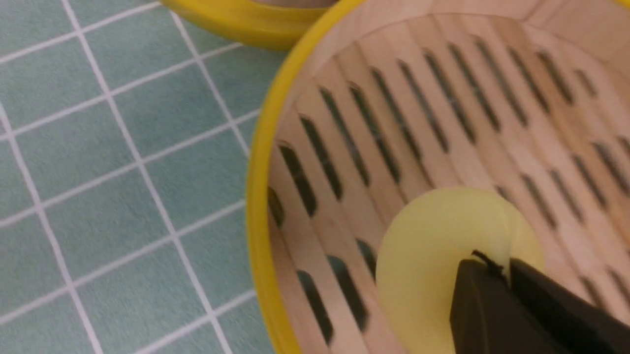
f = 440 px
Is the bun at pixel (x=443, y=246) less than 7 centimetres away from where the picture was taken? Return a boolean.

false

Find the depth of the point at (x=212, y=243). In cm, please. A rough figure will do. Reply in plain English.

The point at (x=212, y=243) lies at roughly 21 centimetres from the camera.

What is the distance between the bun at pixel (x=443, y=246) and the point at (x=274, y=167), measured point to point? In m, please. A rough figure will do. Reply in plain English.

Between the bun at pixel (x=443, y=246) and the point at (x=274, y=167), the distance is 0.09 metres.

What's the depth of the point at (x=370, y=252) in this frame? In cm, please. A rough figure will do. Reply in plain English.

The range from the camera to the point at (x=370, y=252) is 19 centimetres.

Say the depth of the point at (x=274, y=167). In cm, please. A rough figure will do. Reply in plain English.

From where the picture was taken, the point at (x=274, y=167) is about 19 centimetres away.

